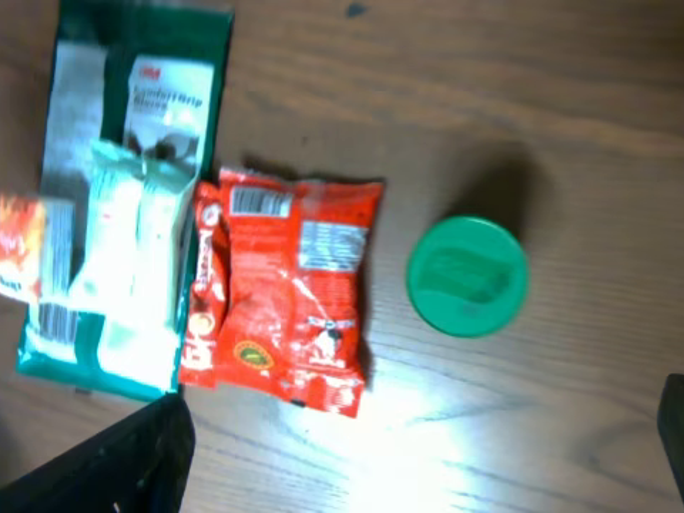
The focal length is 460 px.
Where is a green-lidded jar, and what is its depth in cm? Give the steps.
Location: (466, 280)
Edge pixels: (413, 250), (522, 304)
Span in pixels = √((522 − 413)² + (304 − 250)²) = 122 px
Real span ≈ 6.3 cm
Depth = focal length × real span / span in pixels = 460 × 6.3 / 122 = 23.8 cm
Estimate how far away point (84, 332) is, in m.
0.353
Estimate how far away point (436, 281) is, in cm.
24.7
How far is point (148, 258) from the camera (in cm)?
31.9
